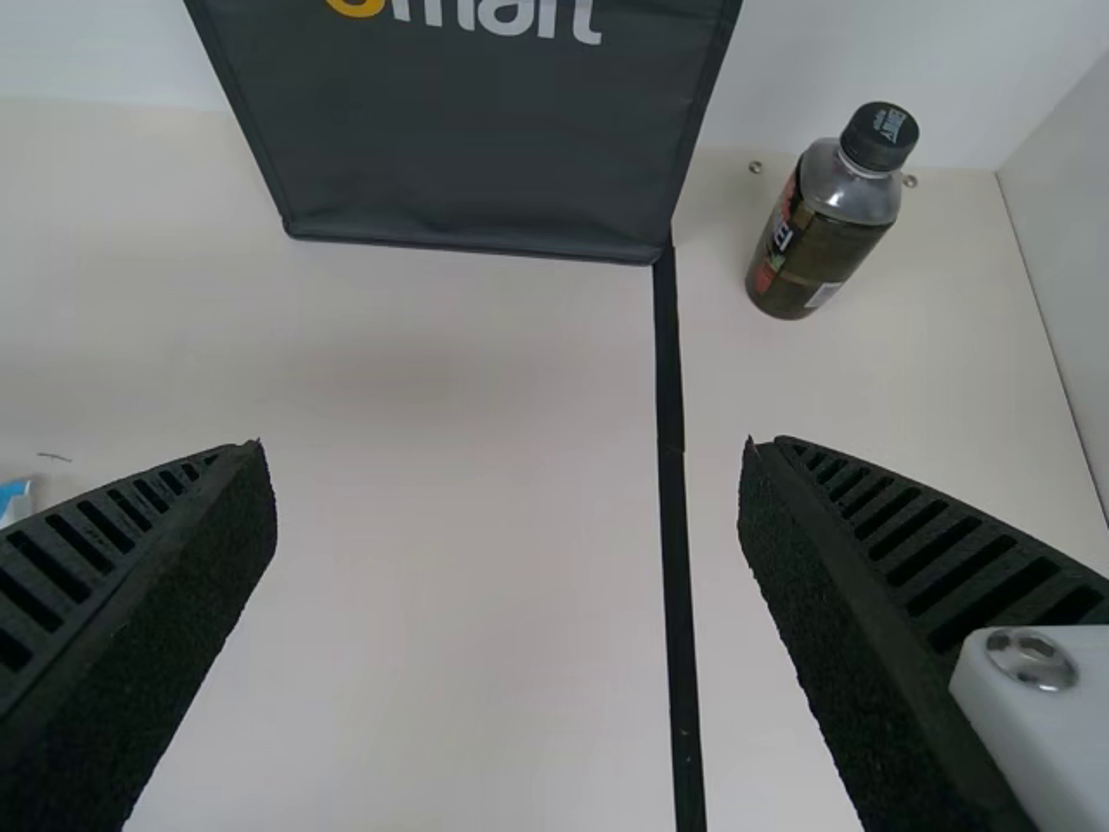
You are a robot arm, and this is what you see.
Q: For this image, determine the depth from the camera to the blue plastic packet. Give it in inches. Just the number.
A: 16.8
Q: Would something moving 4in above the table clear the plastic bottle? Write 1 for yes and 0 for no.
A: 0
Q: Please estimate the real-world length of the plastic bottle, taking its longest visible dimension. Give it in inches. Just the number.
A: 6.5
